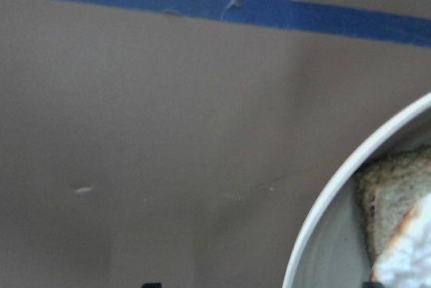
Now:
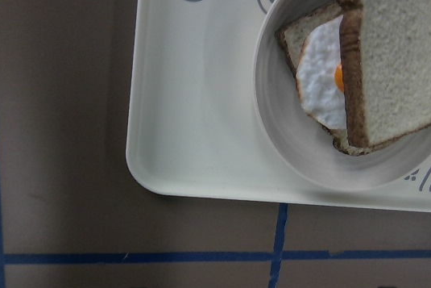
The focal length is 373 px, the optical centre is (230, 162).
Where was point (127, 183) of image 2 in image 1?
out of view
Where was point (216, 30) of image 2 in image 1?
out of view
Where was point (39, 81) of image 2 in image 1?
out of view
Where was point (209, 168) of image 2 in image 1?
out of view
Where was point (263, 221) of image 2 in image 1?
out of view
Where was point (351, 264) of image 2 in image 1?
out of view
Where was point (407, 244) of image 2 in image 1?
out of view
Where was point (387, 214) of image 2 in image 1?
out of view
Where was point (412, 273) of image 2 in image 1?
out of view
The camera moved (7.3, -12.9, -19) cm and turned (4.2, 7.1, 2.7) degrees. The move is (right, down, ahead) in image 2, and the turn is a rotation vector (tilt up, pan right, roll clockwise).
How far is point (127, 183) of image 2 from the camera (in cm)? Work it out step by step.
In image 1: out of view, so can't triangulate
Estimated depth: about 30.7 cm
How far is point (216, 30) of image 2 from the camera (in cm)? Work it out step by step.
In image 1: out of view, so can't triangulate
Estimated depth: about 29.2 cm
